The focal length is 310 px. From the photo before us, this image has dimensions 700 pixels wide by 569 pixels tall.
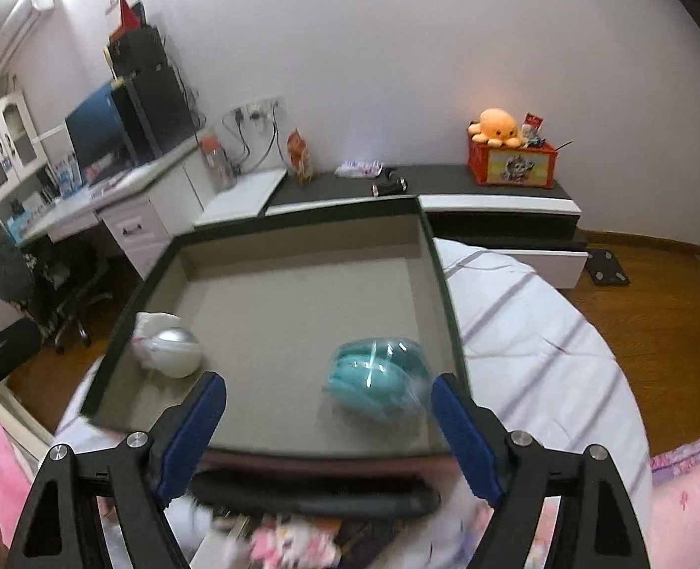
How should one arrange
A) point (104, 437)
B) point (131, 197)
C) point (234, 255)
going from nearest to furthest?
1. point (104, 437)
2. point (234, 255)
3. point (131, 197)

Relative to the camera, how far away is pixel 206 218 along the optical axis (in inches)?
43.43

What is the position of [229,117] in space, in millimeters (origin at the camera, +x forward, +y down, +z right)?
(1122, -738, -508)

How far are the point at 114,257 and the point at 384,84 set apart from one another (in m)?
2.178

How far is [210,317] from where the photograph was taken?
0.932ft

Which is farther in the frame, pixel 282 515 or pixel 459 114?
pixel 459 114

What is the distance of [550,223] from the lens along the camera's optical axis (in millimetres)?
915

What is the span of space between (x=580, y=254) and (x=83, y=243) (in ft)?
8.131

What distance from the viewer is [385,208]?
29.4cm

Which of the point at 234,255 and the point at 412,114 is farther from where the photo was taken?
the point at 412,114

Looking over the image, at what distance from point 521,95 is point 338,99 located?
75.4cm

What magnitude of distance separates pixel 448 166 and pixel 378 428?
1.218m

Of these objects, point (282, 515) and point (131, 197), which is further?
point (131, 197)

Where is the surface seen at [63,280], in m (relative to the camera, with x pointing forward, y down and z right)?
(1.141, -0.048, -1.574)

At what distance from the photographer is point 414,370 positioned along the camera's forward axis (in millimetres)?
164

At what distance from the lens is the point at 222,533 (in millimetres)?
121

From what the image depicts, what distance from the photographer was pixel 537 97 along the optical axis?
0.911 m

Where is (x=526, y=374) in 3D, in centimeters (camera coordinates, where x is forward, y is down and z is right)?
(19.2, 6.4, 13.1)

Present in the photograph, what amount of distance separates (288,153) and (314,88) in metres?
0.295

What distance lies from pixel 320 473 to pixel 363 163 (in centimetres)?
124.5

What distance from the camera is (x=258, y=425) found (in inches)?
7.71

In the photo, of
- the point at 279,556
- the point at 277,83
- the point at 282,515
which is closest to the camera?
the point at 279,556

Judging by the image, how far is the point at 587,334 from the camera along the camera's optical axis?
0.203m
